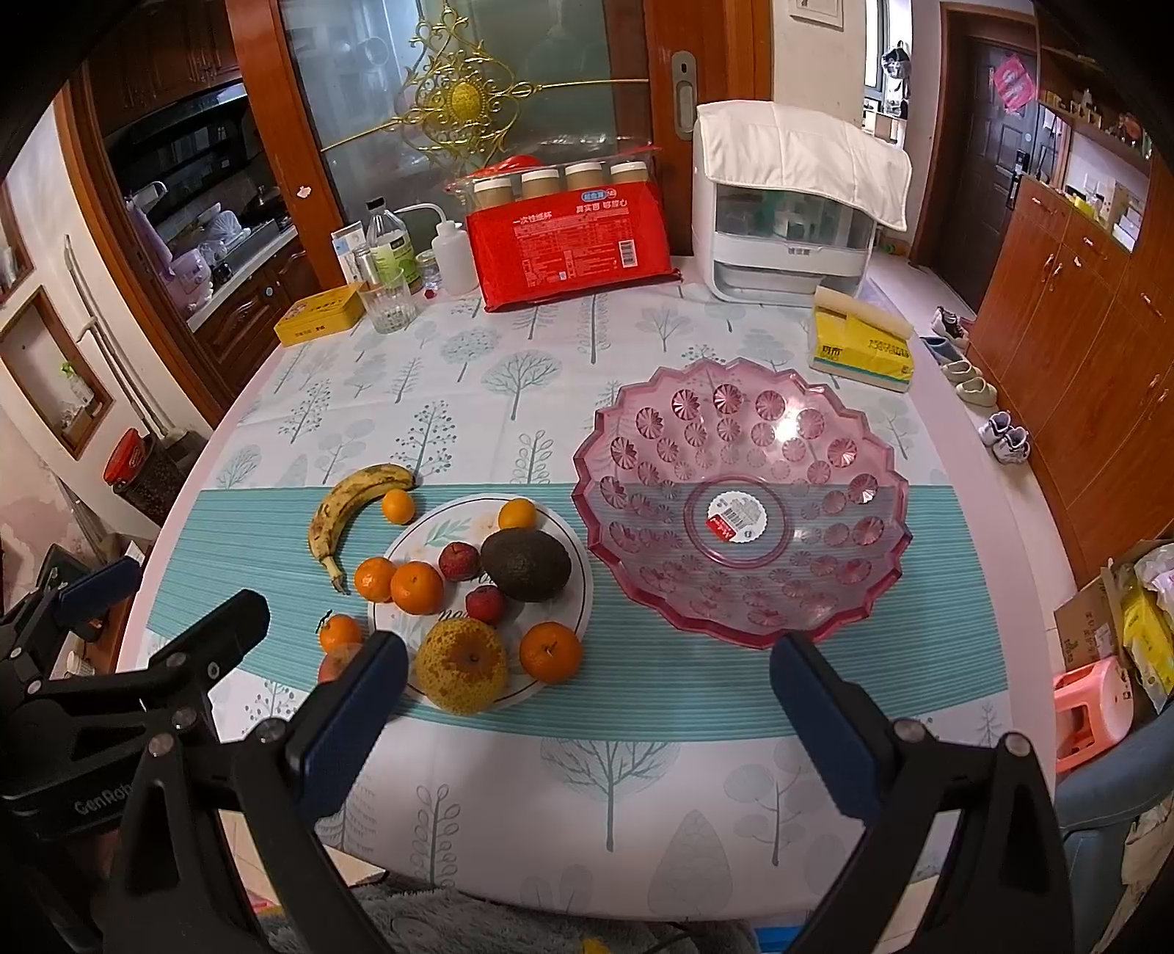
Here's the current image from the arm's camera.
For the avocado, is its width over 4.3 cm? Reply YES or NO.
YES
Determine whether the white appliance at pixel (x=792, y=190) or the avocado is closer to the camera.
avocado
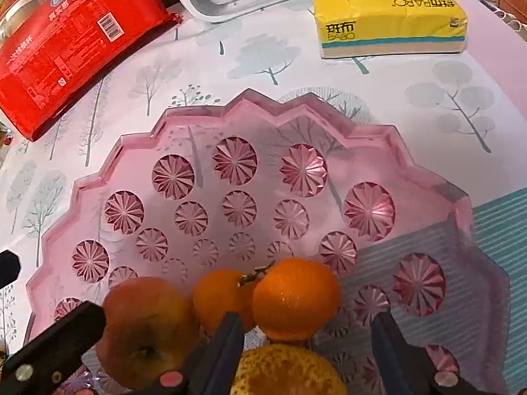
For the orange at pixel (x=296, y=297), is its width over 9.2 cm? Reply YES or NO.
NO
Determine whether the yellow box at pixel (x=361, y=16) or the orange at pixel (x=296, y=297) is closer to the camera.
orange
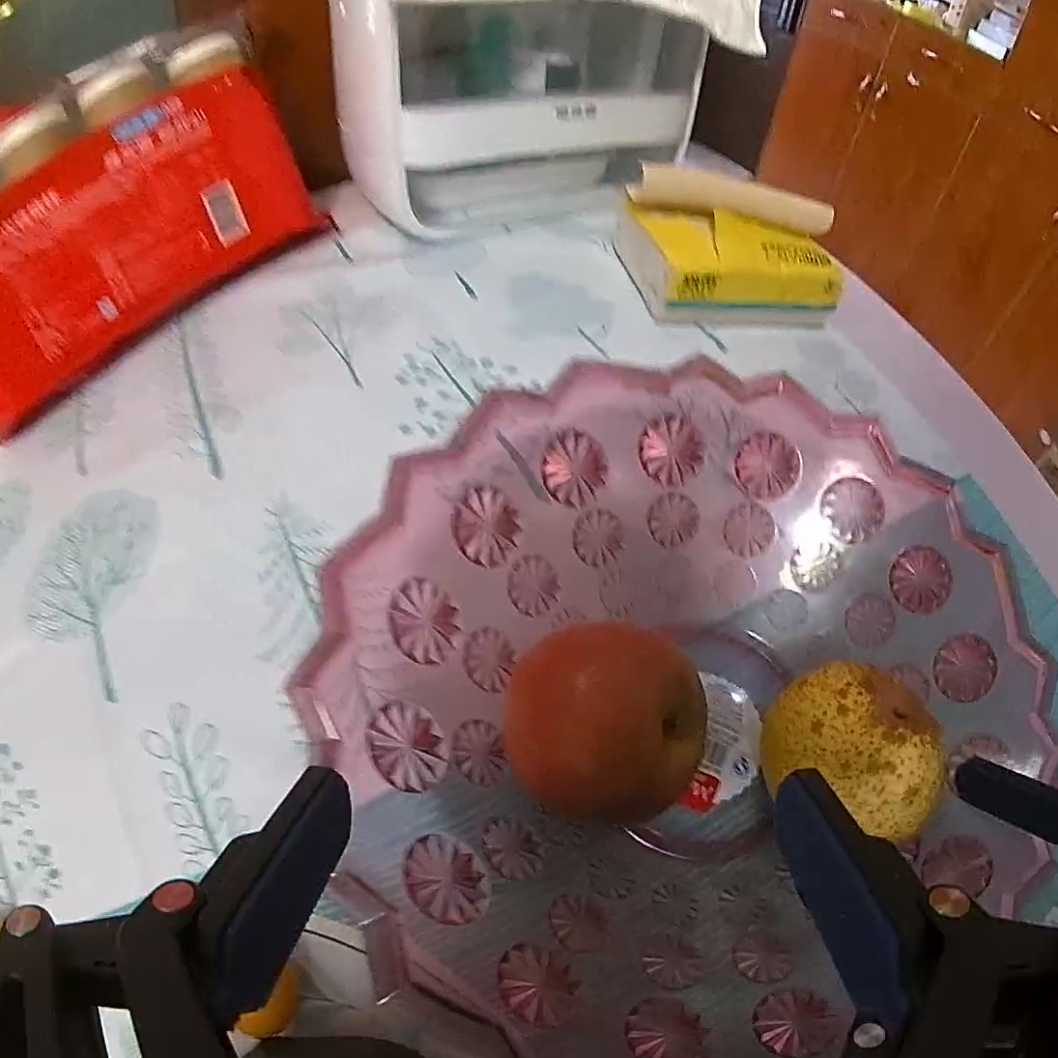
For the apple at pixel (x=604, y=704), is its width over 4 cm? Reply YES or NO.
YES
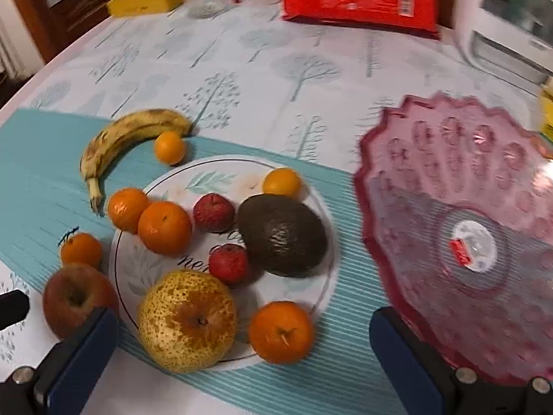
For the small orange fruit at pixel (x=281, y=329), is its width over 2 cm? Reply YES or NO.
YES
